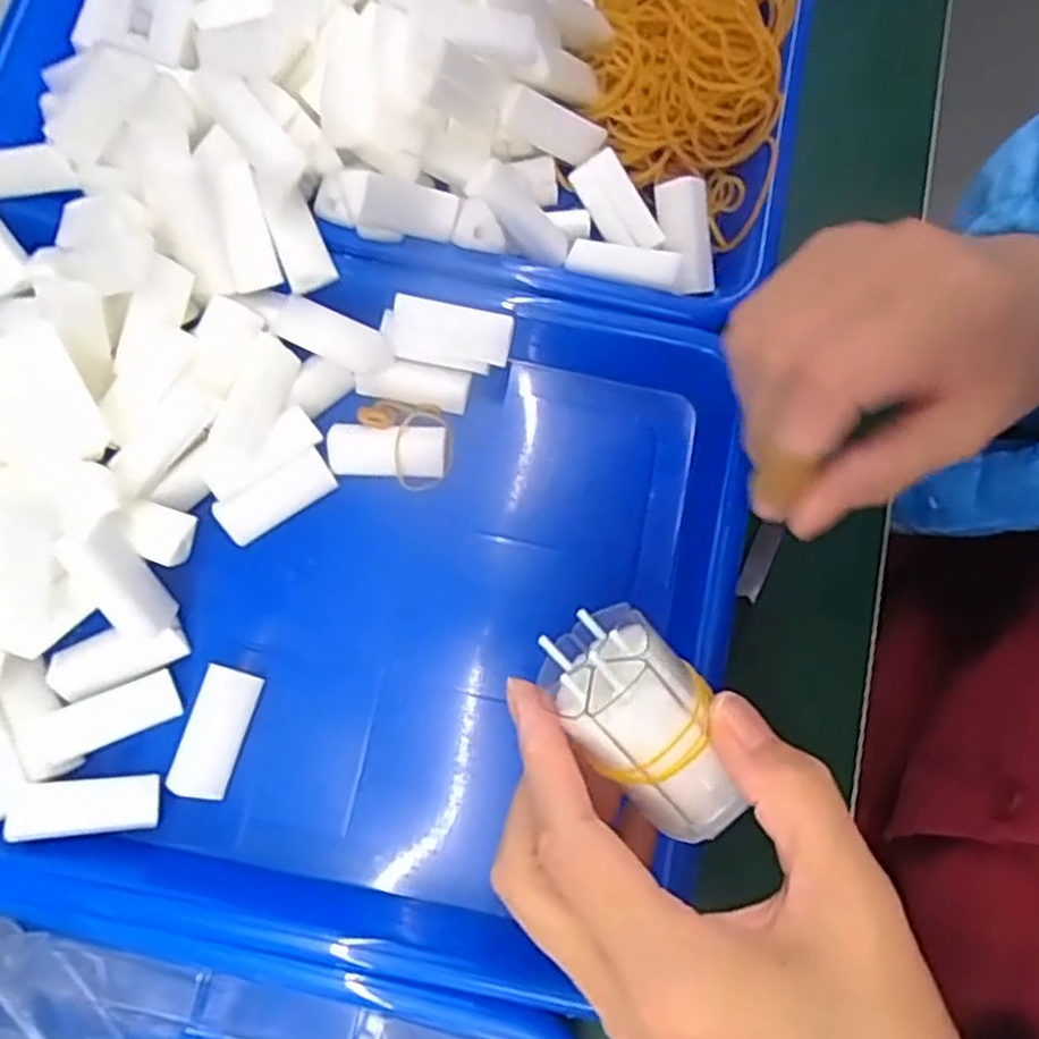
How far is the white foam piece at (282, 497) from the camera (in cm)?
30.5
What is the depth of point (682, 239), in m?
0.316
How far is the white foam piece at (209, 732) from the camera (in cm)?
28.9
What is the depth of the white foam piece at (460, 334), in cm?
30.4
